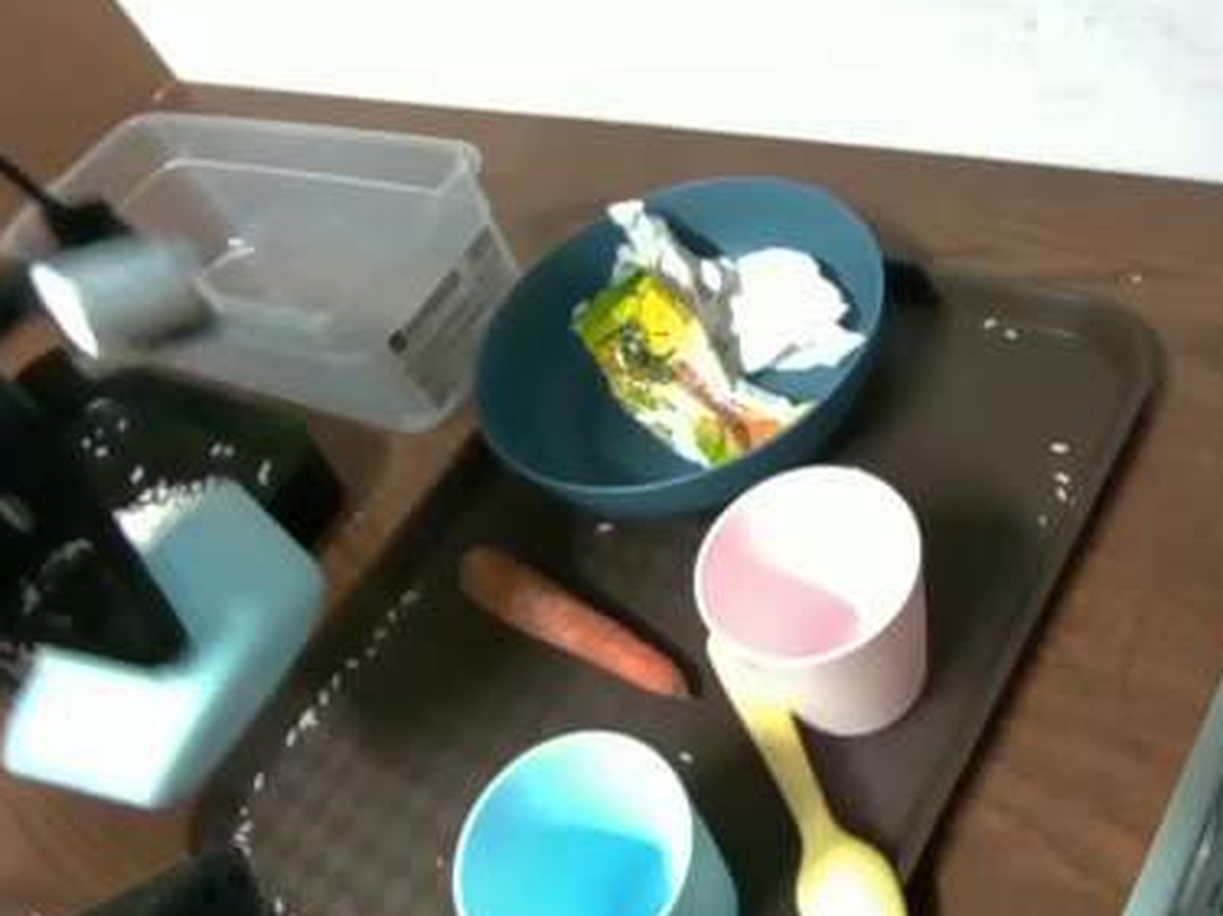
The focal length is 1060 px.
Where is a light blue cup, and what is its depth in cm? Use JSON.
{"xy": [591, 881], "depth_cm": 36.1}
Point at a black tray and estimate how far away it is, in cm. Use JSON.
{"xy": [1019, 369], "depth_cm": 48.3}
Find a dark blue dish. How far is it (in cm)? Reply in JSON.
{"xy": [569, 438], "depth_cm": 51.8}
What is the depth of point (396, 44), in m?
0.750
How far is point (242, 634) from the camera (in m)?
0.339
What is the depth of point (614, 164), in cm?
67.0
